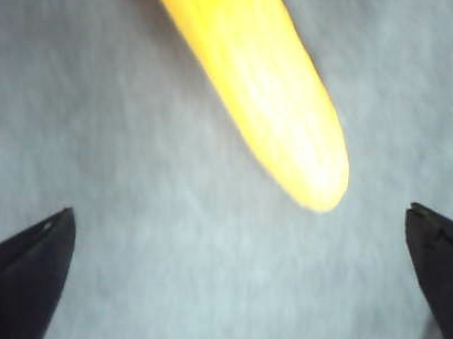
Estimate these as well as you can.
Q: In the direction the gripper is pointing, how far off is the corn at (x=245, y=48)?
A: 2.7 in
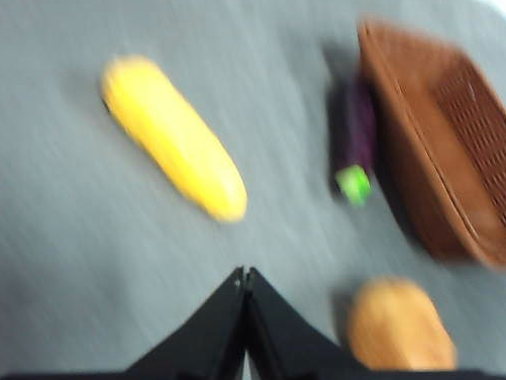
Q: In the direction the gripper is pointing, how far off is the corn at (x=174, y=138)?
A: 7.4 in
